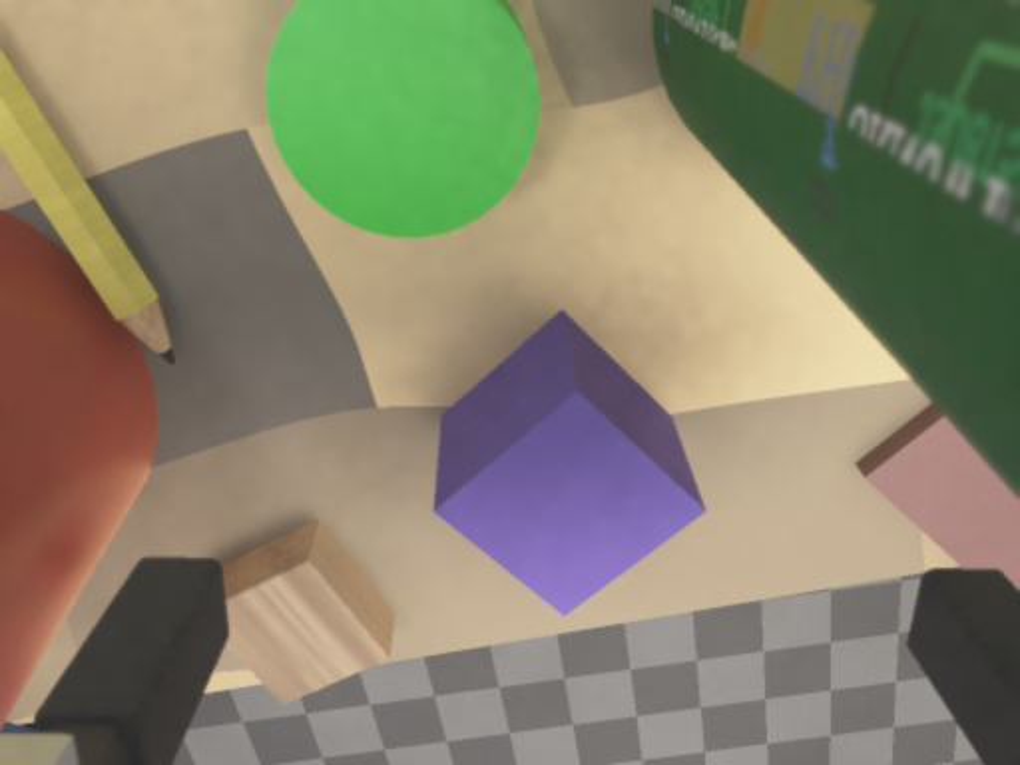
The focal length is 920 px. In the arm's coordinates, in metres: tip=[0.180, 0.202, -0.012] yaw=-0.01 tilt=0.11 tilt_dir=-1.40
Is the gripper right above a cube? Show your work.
Cube: at (562, 467)
Going straight down, the gripper lands at: (555, 475)
Error right in the picture ~ 0.001 m
Error up in the picture ~ 0.002 m
Picture right, in the arm's axes = (cos(yaw), sin(yaw)) = (cos(-0.01), sin(-0.01)) = (1.000, -0.010)
Picture up, in the arm's axes = (-sin(yaw), cos(yaw)) = (0.010, 1.000)
Move = error right * picture right + error up * picture up = 0.001 * (1.000, -0.010) + 0.002 * (0.010, 1.000) = (0.001, 0.002) m
Target = tip + move = (0.180, 0.202) + (0.001, 0.002) = (0.181, 0.204) m
Length of the move = sqrt(0.001**2 + 0.002**2) = 0.002 m
Lined up (within 0.02 m)? 0.002 < 0.02, so yes
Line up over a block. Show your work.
Block: at (303, 614)
Going straight down, the gripper lands at: (555, 475)
Error right in the picture ~ -0.045 m
Error up in the picture ~ -0.043 m
Picture right, in the arm's axes = (cos(yaw), sin(yaw)) = (cos(-0.01), sin(-0.01)) = (1.000, -0.010)
Picture up, in the arm's axes = (-sin(yaw), cos(yaw)) = (0.010, 1.000)
Move = error right * picture right + error up * picture up = -0.045 * (1.000, -0.010) + (-0.043) * (0.010, 1.000) = (-0.045, -0.043) m
Target = tip + move = (0.180, 0.202) + (-0.045, -0.043) = (0.135, 0.159) m
Length of the move = sqrt((-0.045)**2 + (-0.043)**2) = 0.062 m
Lined up before moving (within 0.02 m)? 0.062 >= 0.02, so no
